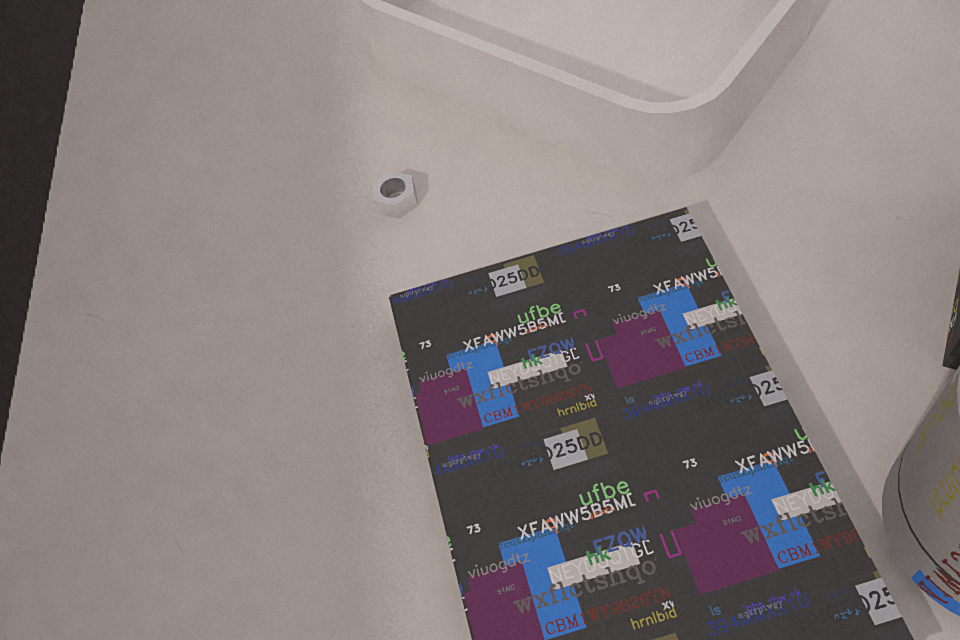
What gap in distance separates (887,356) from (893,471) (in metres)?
0.060

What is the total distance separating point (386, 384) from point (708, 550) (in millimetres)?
147

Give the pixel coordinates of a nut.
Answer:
(393,186)

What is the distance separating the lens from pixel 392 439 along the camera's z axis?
346mm

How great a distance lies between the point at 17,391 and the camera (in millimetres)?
386

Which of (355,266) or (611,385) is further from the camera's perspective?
(355,266)

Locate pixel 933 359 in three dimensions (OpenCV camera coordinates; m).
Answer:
(0.176, 0.015, 0.331)

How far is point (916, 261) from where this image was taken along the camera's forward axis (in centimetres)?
35.5

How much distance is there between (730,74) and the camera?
0.368 metres

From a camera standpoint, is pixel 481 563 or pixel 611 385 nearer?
pixel 481 563

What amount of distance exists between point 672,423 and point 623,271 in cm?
7.0

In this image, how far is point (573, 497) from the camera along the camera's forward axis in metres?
0.301

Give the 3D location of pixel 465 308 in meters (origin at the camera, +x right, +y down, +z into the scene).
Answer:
(-0.006, -0.005, 0.350)

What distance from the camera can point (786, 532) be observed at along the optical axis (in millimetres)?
284

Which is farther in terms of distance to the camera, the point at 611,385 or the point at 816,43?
the point at 816,43

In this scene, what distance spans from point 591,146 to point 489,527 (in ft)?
0.629

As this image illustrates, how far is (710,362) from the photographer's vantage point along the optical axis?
32.1 centimetres

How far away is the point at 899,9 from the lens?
0.435 metres
